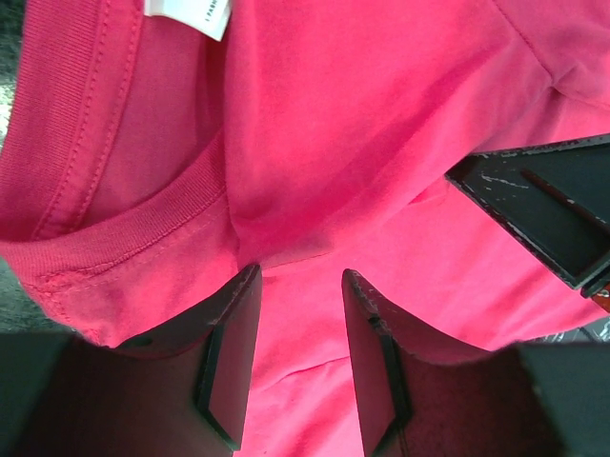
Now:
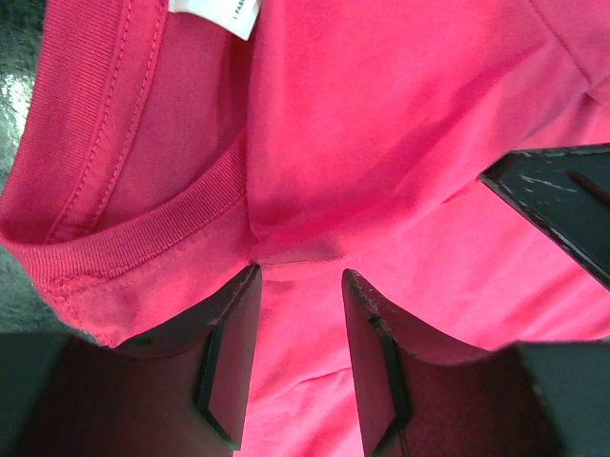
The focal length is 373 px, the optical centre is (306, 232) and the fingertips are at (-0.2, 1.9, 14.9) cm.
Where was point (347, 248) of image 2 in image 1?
[331, 243]
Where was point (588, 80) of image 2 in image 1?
[551, 75]
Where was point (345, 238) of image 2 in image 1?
[328, 232]
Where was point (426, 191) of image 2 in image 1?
[402, 185]
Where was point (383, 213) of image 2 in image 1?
[362, 207]
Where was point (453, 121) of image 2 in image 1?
[425, 117]
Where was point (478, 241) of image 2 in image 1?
[457, 233]
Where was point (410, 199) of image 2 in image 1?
[387, 193]
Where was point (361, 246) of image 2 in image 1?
[344, 239]
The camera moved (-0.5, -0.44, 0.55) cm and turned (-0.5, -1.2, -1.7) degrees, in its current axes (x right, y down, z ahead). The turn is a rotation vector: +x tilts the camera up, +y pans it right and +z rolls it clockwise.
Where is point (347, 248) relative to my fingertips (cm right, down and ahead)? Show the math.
Same point in image 1: (331, 243)
Lens distortion: small
Without the rotation = (331, 243) rotated by (0.5, 1.2, 1.7) degrees = (339, 241)
Disparity in x = 339 − 347 = -8 px, too small to triangulate
Depth by eye ≈ 15.4 cm
Right of the camera = (x − centre x) × depth / focal length = (347 − 306) × 15.4 / 373 = 1.7 cm
Down from the camera = (y − centre y) × depth / focal length = (248 − 232) × 15.4 / 373 = 0.7 cm
From the fingertips = (right, down, depth) − fingertips = (1.7, 0.7, 15.4) − (-0.2, 1.9, 14.9) = (1.9, -1.2, 0.5) cm
Between the fingers? maybe
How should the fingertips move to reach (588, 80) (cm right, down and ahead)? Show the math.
Same point in image 1: (551, 75)
Lens distortion: small
Without the rotation = (551, 75) rotated by (0.5, 1.2, 1.7) degrees = (568, 76)
Disparity in x = 568 − 588 = -20 px
Pixels from centre = 568 − 306 = 262 px
Depth = (focal length × move right − pixels from centre × move ahead) / disparity = (373 × (-0.5) − 262 × 0.55) / (-20) = (-186.5 − 144.1) / (-20) = -330.6 / (-20) = 16.5 cm
Right of the camera ≈ 12.7 cm
Down from the camera ≈ -6.8 cm
From the fingertips = (right, down, depth) − fingertips = (12.7, -6.8, 16.5) − (-0.2, 1.9, 14.9) = (12.9, -8.7, 1.6) cm
Between the fingers? no
